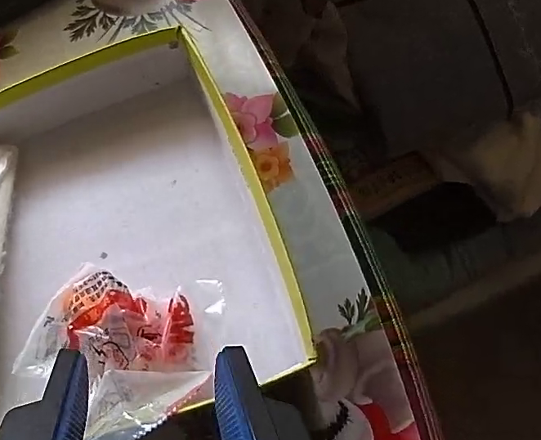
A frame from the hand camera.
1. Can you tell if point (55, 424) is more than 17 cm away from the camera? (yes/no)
no
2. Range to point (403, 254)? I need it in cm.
It's about 52.6 cm away.
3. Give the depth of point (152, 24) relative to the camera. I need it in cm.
Point (152, 24) sits about 25.7 cm away.
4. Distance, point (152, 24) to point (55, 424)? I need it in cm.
Around 22.9 cm, point to point.
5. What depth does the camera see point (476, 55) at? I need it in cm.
The depth is 45.5 cm.
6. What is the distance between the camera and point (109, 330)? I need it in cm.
Somewhere near 15.7 cm.
